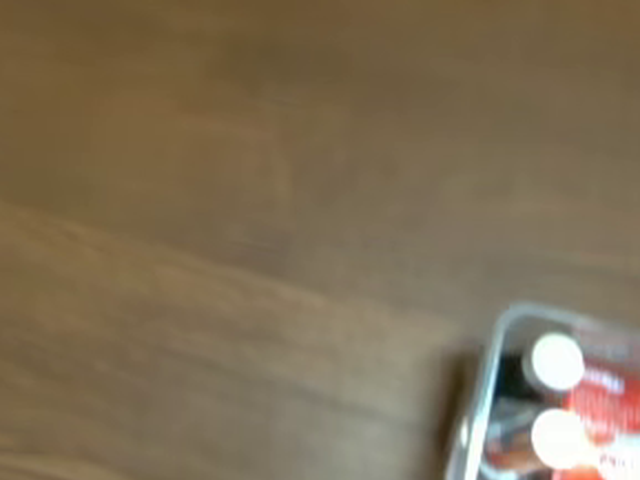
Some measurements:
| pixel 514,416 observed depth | 44 centimeters |
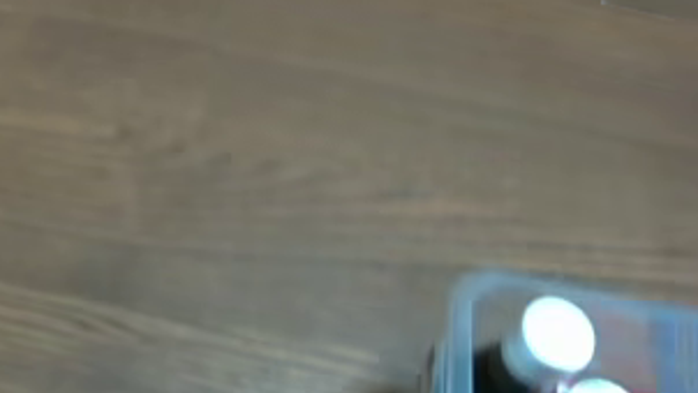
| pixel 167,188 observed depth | 44 centimeters |
